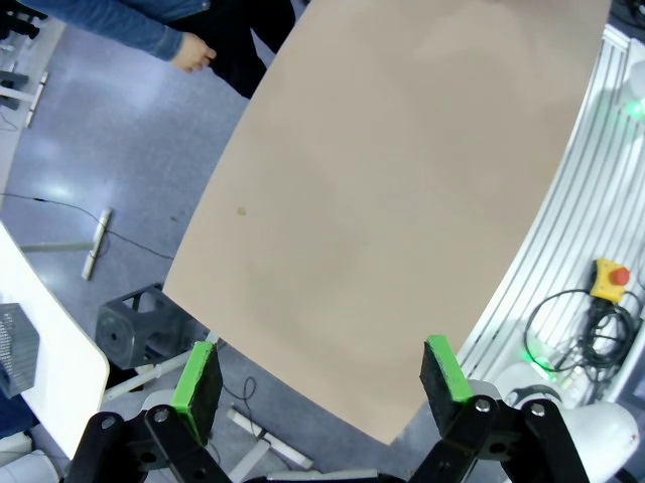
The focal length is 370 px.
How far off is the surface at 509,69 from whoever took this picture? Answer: approximately 0.57 m
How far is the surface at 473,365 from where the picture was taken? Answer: approximately 0.74 m
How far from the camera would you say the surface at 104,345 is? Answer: approximately 1.47 m
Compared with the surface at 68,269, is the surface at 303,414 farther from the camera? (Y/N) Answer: N
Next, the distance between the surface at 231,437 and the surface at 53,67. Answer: approximately 3.07 m
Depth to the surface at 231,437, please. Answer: approximately 1.73 m
